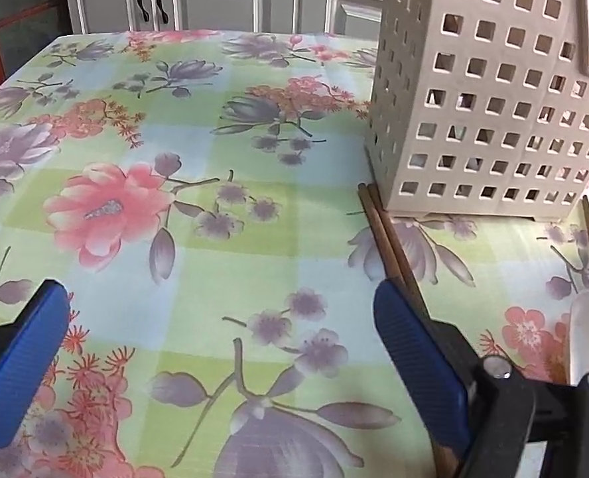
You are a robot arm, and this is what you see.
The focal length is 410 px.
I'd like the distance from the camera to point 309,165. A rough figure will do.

26 cm

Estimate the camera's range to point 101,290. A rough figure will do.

18 cm

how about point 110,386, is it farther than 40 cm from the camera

No

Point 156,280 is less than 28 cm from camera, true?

Yes

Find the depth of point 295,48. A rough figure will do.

40 cm

